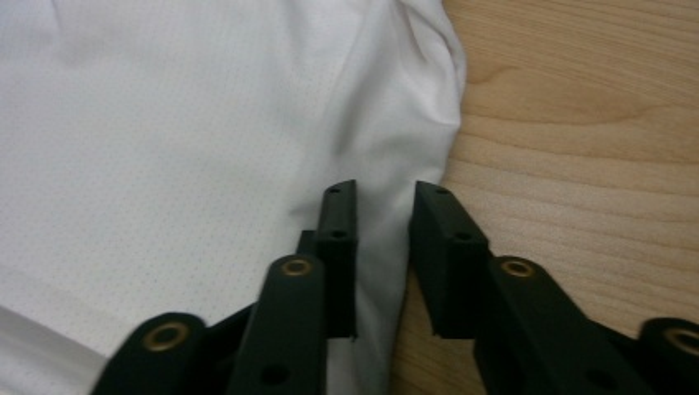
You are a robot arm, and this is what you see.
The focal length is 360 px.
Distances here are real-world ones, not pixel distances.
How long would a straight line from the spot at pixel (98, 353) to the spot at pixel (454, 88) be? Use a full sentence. The actual distance between the spot at pixel (98, 353) and the spot at pixel (454, 88) is close to 13.0cm.
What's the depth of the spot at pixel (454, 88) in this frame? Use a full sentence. From the viewpoint of this photo, the spot at pixel (454, 88) is 12.4cm away.
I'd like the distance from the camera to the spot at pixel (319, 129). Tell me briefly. The depth of the spot at pixel (319, 129) is 11.2cm.
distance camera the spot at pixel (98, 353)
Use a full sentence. The z-distance from the camera to the spot at pixel (98, 353) is 8.8cm.
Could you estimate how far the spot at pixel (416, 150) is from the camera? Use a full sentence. The spot at pixel (416, 150) lies at roughly 10.8cm from the camera.
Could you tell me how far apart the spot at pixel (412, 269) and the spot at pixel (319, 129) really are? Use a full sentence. The Euclidean distance from the spot at pixel (412, 269) to the spot at pixel (319, 129) measures 5.2cm.
